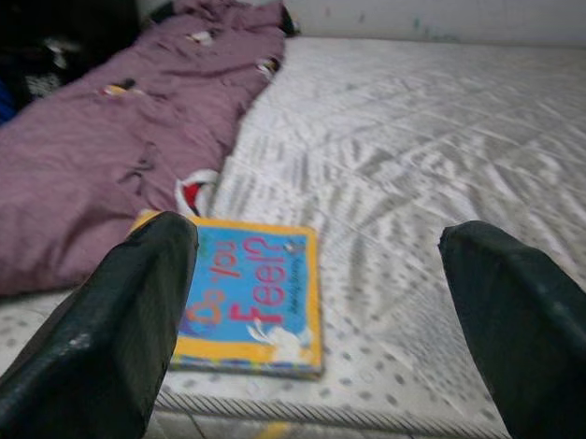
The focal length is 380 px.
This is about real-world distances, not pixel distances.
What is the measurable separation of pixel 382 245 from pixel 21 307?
337mm

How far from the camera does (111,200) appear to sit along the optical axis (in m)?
0.388

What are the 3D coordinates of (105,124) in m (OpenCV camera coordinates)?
(-0.304, -0.154, 0.612)

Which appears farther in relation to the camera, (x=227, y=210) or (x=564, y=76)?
(x=564, y=76)

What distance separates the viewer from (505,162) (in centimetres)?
56.6

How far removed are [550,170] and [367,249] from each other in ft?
1.139

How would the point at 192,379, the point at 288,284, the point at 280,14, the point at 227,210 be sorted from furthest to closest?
the point at 280,14 > the point at 227,210 > the point at 288,284 > the point at 192,379

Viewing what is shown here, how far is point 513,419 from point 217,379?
0.754 feet

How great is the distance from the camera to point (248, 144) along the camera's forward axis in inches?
23.56

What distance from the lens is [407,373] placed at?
27.9 cm

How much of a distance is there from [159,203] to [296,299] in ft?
0.630

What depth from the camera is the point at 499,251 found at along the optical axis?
7.7 cm

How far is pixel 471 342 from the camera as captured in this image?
89mm

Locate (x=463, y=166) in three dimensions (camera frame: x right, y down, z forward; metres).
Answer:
(0.245, -0.076, 0.549)

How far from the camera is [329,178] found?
0.513 metres

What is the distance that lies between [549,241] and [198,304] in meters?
0.367

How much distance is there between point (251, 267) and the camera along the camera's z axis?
1.159ft

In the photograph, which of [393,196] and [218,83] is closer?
[393,196]

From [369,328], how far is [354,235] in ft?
0.403

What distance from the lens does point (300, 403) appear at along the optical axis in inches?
10.26

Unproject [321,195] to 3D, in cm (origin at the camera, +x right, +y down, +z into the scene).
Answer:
(3.5, -3.0, 47.7)

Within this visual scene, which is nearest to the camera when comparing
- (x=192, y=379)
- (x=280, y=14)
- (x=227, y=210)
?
(x=192, y=379)

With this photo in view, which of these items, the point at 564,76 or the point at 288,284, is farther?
the point at 564,76
